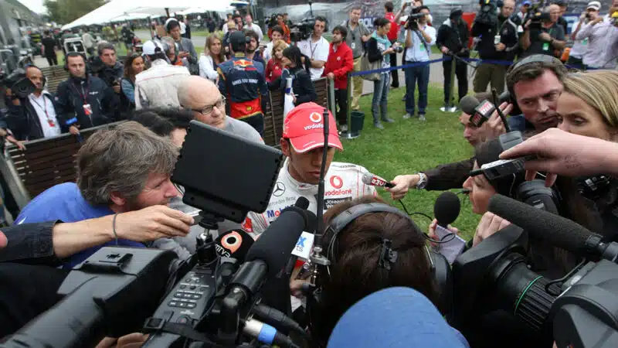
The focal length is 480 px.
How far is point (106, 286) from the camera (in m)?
0.652
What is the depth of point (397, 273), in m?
0.707
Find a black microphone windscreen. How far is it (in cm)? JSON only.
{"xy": [541, 223], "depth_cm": 68.7}
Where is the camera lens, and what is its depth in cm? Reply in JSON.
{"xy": [521, 291], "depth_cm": 74.0}
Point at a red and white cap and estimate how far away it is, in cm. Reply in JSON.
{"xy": [310, 128], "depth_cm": 130.2}
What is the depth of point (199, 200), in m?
0.719
